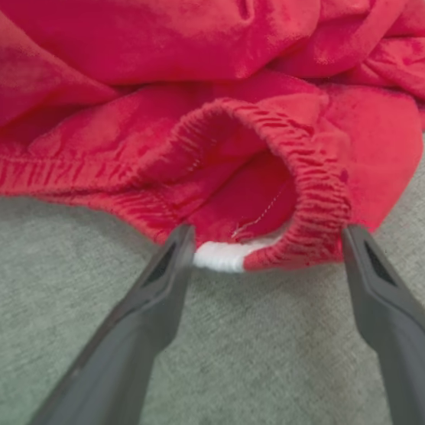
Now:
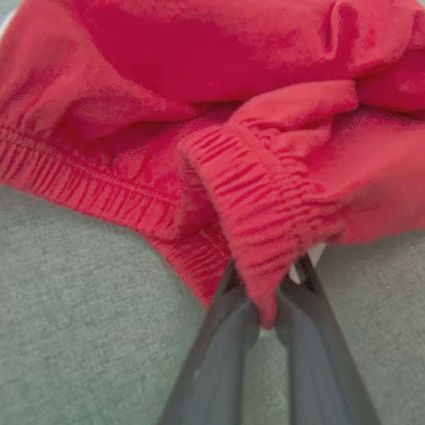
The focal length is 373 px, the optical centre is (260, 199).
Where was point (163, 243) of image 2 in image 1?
moved
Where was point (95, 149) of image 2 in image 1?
moved
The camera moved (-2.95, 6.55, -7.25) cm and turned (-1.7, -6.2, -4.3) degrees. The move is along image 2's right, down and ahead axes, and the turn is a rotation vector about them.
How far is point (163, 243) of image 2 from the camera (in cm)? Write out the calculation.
In image 1: it moved, so can't triangulate
Depth ≈ 12.5 cm
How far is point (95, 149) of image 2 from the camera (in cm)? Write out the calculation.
In image 1: it moved, so can't triangulate
Depth ≈ 13.1 cm
